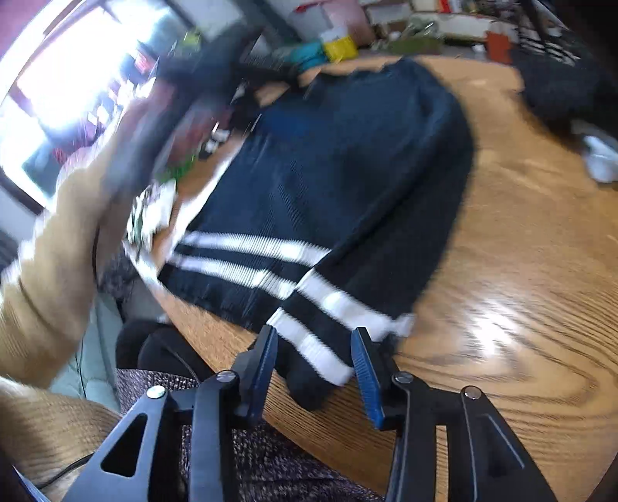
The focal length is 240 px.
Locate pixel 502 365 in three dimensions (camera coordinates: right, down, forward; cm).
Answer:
(11.9, 5.9, 10.2)

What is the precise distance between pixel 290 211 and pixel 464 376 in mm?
194

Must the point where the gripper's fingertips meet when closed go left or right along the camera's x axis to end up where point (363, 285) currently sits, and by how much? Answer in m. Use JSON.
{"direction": "right", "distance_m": 0.035}

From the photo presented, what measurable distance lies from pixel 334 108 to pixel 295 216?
0.668 feet

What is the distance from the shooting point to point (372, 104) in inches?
9.86

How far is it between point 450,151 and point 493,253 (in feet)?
0.36

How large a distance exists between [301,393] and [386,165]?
0.20m

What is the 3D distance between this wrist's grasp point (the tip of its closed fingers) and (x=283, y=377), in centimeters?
5.1

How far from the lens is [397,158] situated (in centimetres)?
19.0

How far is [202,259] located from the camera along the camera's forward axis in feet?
0.84

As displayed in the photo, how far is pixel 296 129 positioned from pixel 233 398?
1.087ft

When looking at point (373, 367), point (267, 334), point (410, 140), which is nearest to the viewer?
point (373, 367)

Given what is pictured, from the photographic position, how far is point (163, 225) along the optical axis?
39.1 centimetres

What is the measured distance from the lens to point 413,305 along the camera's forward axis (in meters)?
0.14

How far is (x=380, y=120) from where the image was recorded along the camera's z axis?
0.23 meters

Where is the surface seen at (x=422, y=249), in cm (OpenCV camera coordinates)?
(8.0, -1.5, 15.5)

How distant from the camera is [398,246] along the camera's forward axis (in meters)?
0.16

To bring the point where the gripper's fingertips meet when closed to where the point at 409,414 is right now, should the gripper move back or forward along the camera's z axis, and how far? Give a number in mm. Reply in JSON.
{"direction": "back", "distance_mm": 75}

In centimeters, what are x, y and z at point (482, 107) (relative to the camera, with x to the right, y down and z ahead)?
(23.4, -22.0, 20.1)

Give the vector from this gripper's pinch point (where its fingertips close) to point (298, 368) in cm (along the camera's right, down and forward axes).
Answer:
(-0.8, 2.9, 1.9)

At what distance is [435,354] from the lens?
12.5 centimetres

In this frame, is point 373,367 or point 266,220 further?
point 266,220

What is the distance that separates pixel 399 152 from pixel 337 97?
202 mm

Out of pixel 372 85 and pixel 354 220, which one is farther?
pixel 372 85

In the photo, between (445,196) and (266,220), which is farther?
(266,220)

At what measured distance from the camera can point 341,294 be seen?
0.16m

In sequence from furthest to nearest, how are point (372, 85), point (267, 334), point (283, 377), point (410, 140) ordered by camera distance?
point (372, 85) → point (410, 140) → point (283, 377) → point (267, 334)
